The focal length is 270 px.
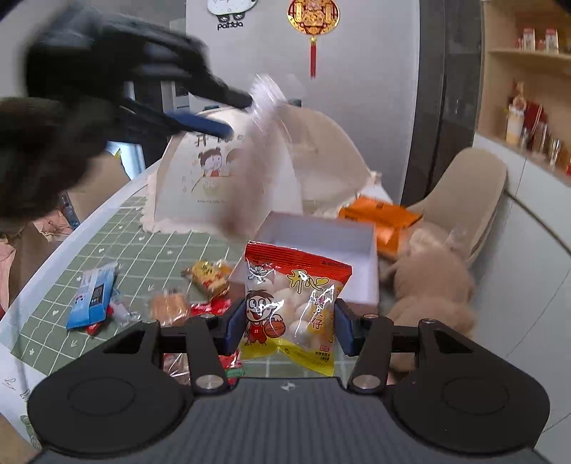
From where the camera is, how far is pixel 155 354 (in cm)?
6.7

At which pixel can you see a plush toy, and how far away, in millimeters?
[432, 282], 302 millimeters

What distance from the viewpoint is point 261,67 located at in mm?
1680

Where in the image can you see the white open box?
(368, 246)

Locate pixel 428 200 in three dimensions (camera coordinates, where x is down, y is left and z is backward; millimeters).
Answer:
(-218, -744, -1267)

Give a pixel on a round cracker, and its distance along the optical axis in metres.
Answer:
[168,307], 0.340 metres

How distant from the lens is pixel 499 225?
92.0 cm

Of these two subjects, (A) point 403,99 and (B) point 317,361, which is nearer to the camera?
(B) point 317,361

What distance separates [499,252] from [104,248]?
1.443m

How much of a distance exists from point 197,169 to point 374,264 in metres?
0.435

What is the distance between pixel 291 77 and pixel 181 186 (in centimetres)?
161.0

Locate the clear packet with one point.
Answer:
(250, 157)

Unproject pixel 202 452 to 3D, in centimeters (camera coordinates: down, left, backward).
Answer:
(3.8, 1.5, -3.4)

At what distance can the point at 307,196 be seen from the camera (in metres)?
0.575

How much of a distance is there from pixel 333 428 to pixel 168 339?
0.063 m

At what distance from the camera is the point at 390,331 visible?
3.18 inches

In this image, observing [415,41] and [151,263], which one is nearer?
[151,263]

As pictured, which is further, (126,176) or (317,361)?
(126,176)

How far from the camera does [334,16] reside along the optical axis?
139.3 cm

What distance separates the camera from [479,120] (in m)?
0.992

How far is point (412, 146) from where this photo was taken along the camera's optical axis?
188.3 centimetres

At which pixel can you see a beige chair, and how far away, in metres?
(464,200), 1.035 metres

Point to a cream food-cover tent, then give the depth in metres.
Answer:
[314,161], 0.621 metres
